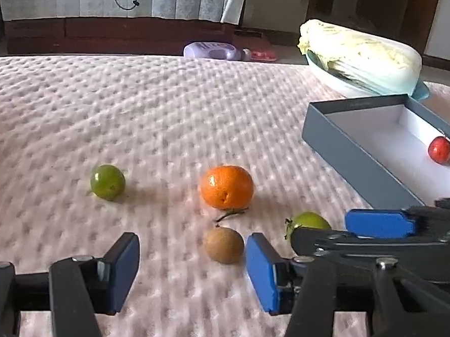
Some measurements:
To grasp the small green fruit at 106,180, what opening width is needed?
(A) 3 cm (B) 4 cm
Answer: A
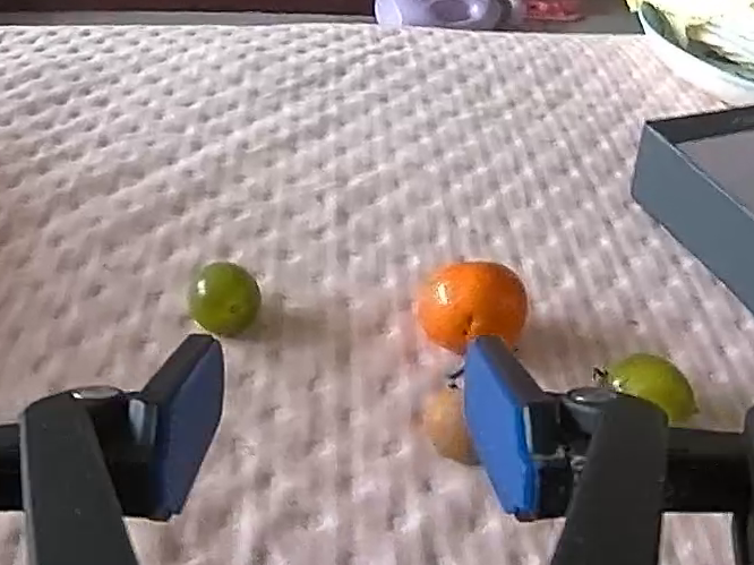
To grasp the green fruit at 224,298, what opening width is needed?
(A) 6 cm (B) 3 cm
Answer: B
